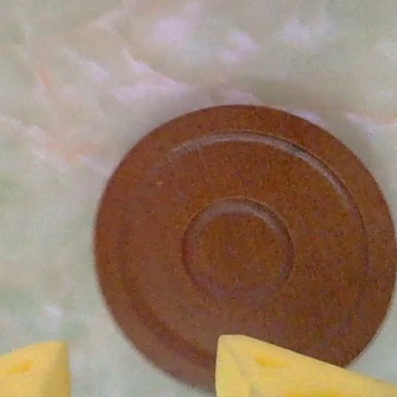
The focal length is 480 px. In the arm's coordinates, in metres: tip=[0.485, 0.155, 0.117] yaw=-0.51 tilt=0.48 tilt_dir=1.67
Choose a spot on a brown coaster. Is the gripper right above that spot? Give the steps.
Brown coaster: at (245, 245)
Where the gripper would land: (212, 257)
Error right in the picture ≈ 0.012 m
Error up in the picture ≈ 0.005 m
Picture right, in the arm's axes = (cos(yaw), sin(yaw)) = (cos(-0.51), sin(-0.51)) = (0.873, -0.488)
Picture up, in the arm's axes = (-sin(yaw), cos(yaw)) = (0.488, 0.873)
Move = error right · picture right + error up · picture up = 0.012 · (0.873, -0.488) + 0.005 · (0.488, 0.873) = (0.013, -0.001) m
Target = tip + move = (0.485, 0.155) + (0.013, -0.001) = (0.498, 0.154) m
Length of the move = √(0.013² + (-0.001)²) = 0.013 m
Lined up (within 0.02 m)? 0.013 < 0.02, so yes
